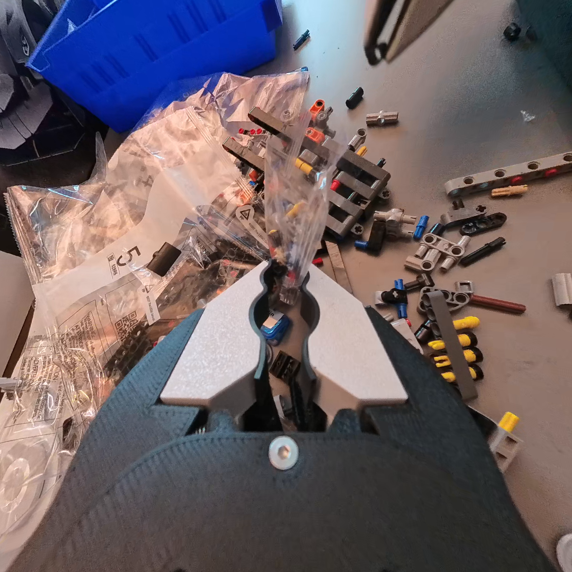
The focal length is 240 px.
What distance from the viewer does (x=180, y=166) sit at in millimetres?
182

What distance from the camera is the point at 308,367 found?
0.07m

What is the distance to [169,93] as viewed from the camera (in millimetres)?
286

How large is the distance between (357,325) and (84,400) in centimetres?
18.8

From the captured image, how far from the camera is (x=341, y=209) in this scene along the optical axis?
164 mm

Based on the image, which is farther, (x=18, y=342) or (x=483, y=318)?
(x=18, y=342)

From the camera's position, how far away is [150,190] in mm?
187

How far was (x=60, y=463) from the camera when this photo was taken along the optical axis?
18.0 centimetres

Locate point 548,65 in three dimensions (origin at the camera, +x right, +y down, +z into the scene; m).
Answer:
(0.182, -0.153, 0.167)

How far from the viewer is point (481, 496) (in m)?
0.05

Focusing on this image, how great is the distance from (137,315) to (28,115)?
345 millimetres

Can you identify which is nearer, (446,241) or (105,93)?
(446,241)

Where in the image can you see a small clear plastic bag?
(294, 192)

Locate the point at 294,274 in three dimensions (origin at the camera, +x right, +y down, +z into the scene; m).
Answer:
(0.004, -0.006, 0.119)

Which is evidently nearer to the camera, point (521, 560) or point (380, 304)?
point (521, 560)

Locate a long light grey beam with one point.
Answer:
(510, 176)

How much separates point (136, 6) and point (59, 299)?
11.47 inches

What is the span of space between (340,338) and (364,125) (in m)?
0.21

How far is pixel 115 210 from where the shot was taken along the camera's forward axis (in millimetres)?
213

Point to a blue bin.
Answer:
(148, 55)
